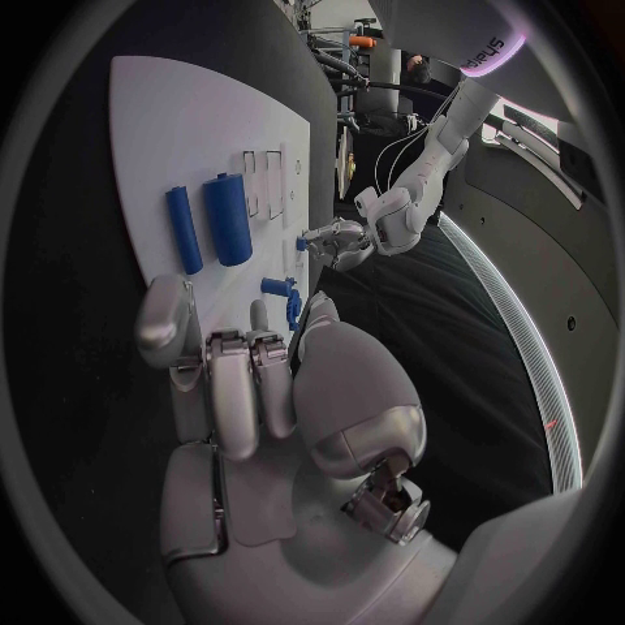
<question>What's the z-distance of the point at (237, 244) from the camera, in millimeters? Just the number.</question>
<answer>138</answer>
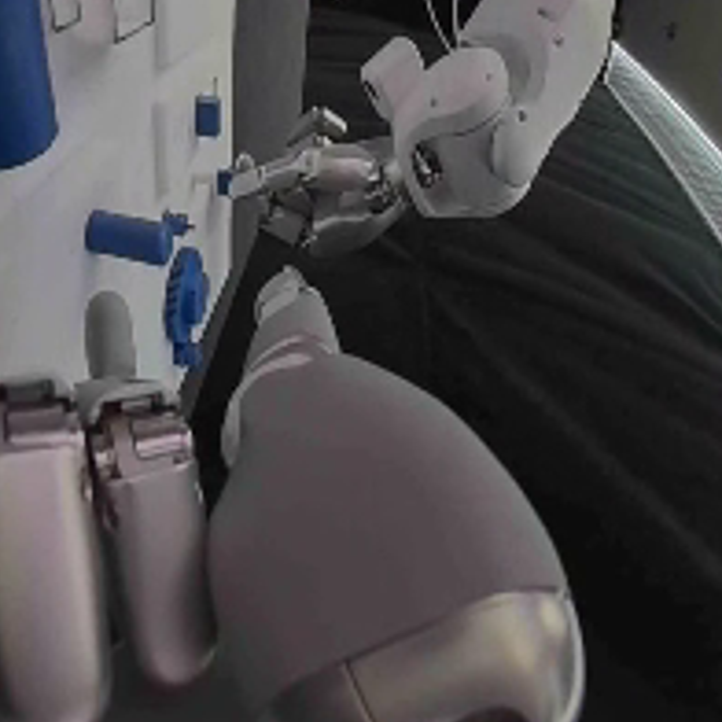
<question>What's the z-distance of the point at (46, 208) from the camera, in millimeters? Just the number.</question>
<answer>173</answer>
